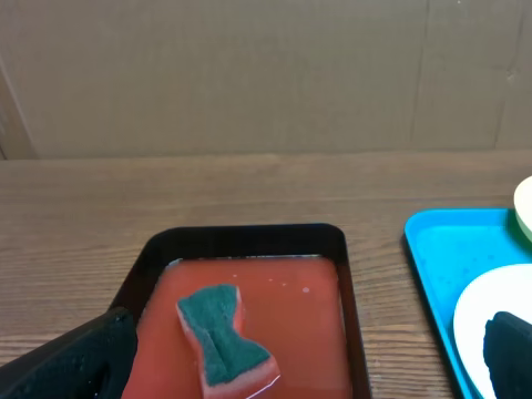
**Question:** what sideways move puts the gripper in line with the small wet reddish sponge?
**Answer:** left: 4.8 cm

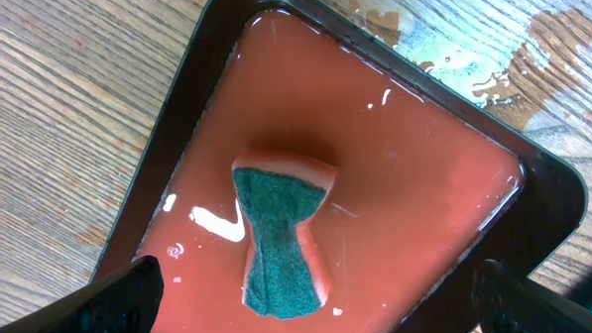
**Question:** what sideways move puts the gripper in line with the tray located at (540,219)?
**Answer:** right: 12.6 cm

